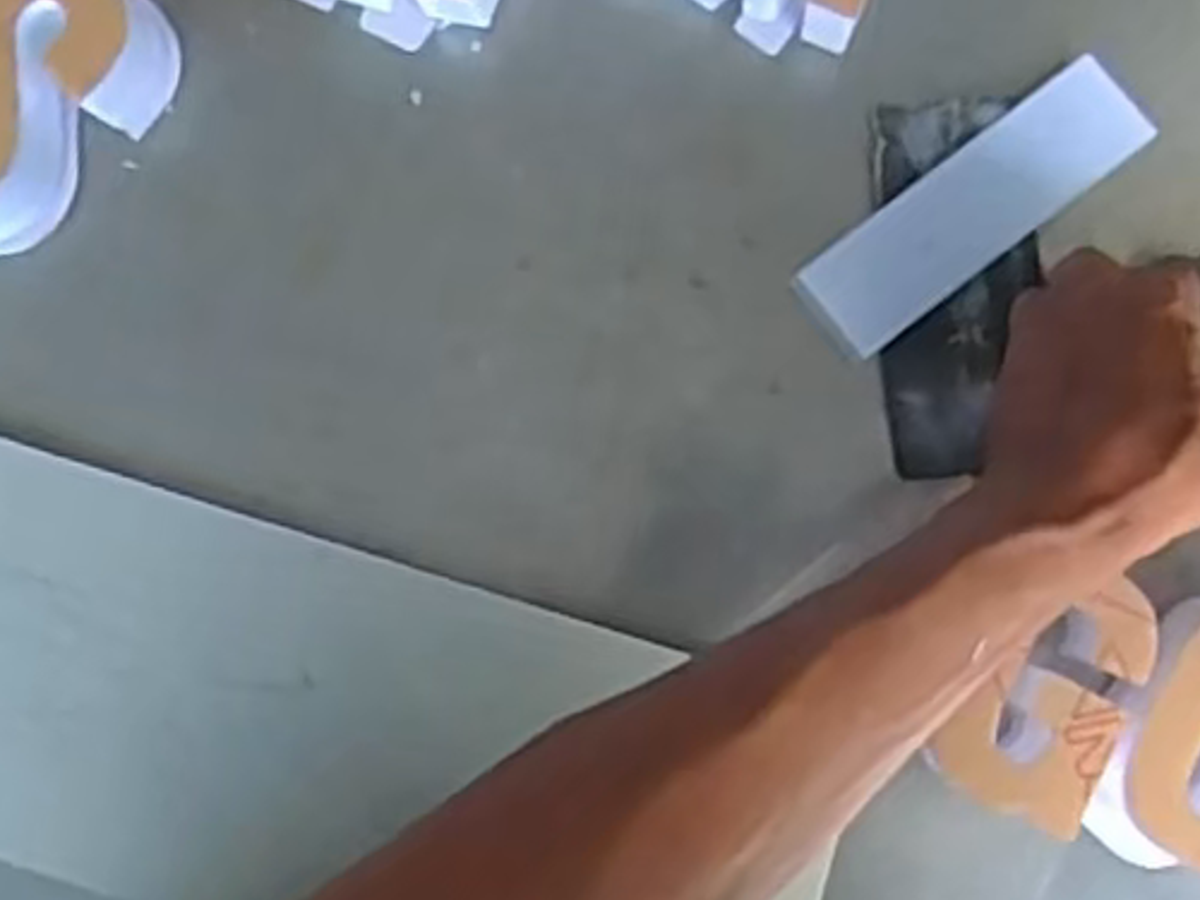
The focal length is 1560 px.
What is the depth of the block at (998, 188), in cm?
56.2
